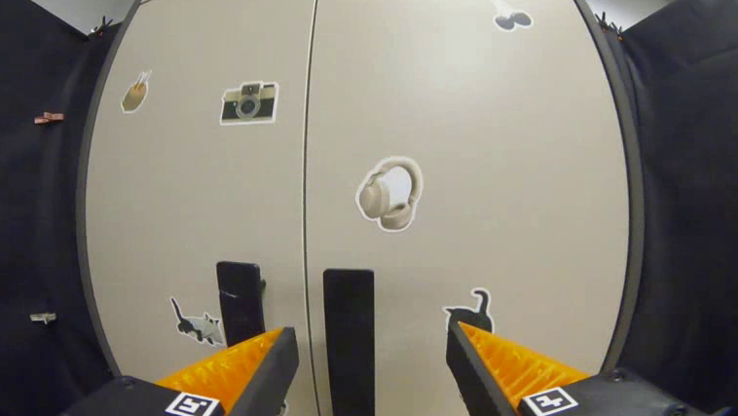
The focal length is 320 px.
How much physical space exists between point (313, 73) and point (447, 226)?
6.25 inches

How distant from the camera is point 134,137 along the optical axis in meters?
0.220

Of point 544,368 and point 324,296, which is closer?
point 544,368

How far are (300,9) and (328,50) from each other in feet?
0.207

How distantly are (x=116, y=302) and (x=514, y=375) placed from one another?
331 millimetres

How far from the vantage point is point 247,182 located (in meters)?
0.212

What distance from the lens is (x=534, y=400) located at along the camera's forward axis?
0.222 ft

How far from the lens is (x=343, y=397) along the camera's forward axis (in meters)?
0.189

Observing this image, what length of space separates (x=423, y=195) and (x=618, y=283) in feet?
0.617

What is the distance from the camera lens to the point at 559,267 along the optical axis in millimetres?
195

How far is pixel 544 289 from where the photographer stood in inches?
7.71

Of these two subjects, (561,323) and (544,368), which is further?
(561,323)

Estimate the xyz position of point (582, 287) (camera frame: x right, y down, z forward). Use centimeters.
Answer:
(16.4, 7.3, 19.2)

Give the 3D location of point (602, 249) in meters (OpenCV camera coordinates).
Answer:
(0.181, 0.040, 0.191)

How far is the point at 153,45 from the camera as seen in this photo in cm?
22.3

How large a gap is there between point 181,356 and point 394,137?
0.913 feet

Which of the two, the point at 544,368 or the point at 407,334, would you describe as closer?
the point at 544,368

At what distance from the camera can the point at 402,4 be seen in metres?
0.208

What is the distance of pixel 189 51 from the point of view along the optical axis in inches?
8.63

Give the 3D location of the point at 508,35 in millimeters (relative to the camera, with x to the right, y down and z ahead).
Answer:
(116, -158, 201)

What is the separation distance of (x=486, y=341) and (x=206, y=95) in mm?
271
